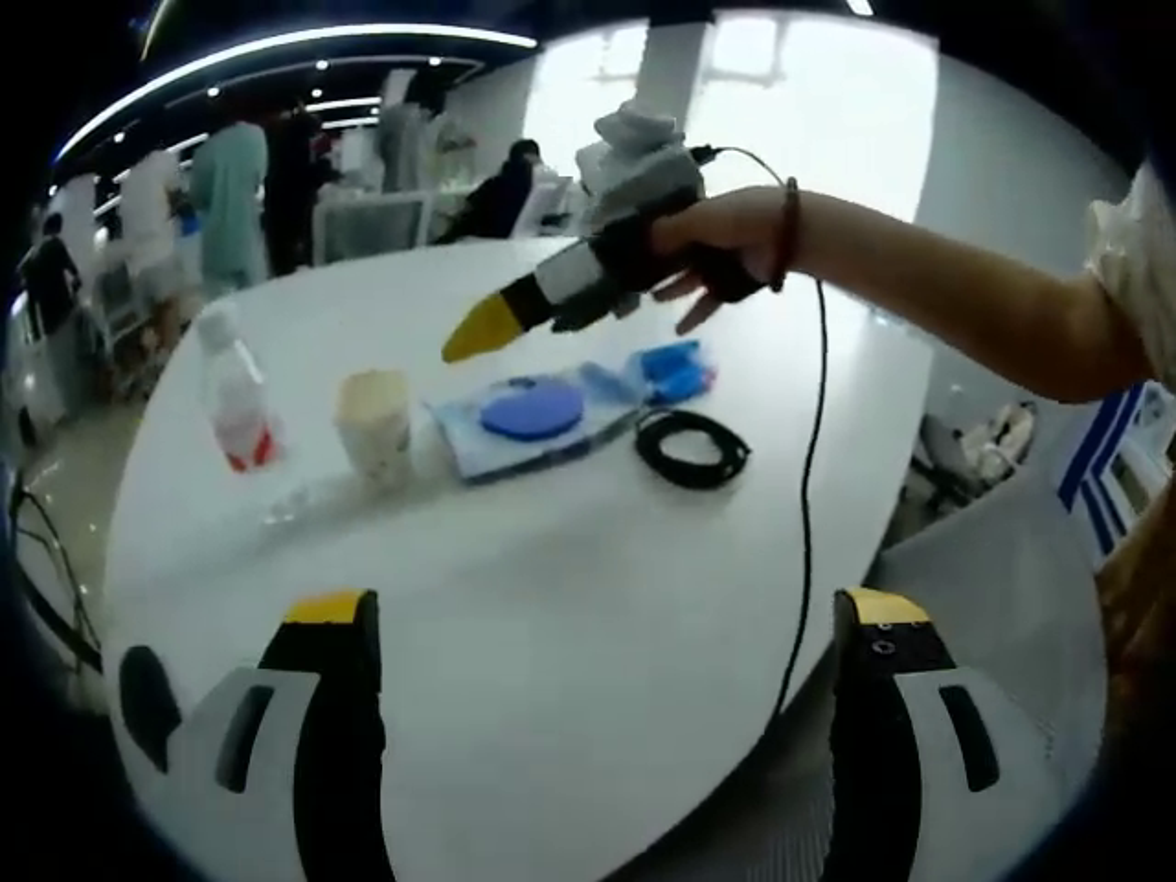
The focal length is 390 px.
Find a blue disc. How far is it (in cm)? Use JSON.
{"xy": [535, 407], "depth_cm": 38.3}
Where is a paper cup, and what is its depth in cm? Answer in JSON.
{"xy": [375, 425], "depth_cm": 23.9}
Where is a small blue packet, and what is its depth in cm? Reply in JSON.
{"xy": [669, 368], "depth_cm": 48.2}
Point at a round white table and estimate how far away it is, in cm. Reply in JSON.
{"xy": [554, 588], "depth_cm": 24.6}
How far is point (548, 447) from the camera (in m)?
0.341
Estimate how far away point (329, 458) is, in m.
0.294
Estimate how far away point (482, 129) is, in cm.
384.8
